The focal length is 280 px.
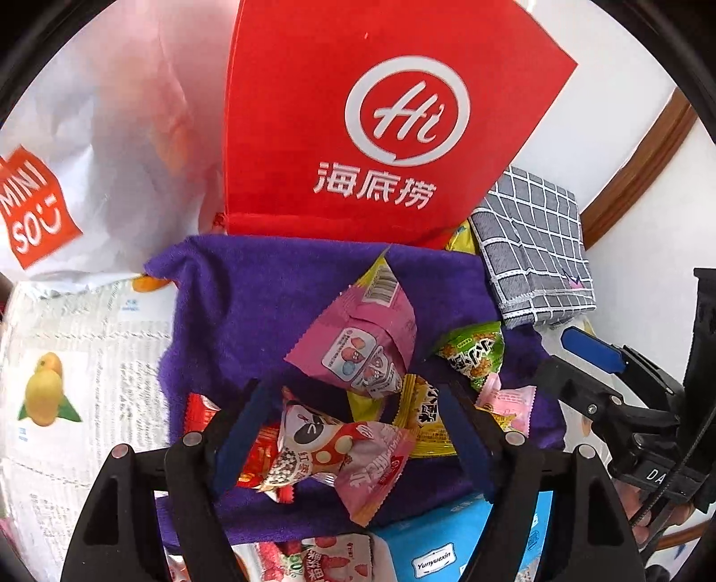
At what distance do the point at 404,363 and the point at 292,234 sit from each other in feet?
0.45

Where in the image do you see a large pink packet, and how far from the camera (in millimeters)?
(362,340), 144 millimeters

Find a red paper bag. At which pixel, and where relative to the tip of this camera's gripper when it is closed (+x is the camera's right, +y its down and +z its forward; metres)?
(358,134), offset (0.004, -0.147, 0.019)

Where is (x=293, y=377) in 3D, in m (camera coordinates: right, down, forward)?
(-0.042, 0.048, 0.190)

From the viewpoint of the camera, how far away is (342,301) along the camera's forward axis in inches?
5.89

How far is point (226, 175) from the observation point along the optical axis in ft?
0.52

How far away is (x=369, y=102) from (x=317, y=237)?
123 mm

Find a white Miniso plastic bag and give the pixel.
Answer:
(89, 179)

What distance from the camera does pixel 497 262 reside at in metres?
0.26

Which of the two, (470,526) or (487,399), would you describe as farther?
(487,399)

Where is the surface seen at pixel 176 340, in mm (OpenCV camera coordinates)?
(-111, 19, 147)

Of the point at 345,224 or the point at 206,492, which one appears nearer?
the point at 206,492

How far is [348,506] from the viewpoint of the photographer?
0.12 meters

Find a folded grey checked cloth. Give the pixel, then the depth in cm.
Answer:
(532, 255), 28.8 cm

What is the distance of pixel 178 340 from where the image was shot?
0.485ft

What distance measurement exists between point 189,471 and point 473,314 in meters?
0.28

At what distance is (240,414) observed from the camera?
0.279ft

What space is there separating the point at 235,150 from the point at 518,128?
207 millimetres

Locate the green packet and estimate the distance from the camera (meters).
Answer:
(474, 353), 0.210 meters

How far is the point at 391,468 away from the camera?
12.9 centimetres

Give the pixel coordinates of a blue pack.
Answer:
[456, 546]

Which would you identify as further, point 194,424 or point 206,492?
point 194,424

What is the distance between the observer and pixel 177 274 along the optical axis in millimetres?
173
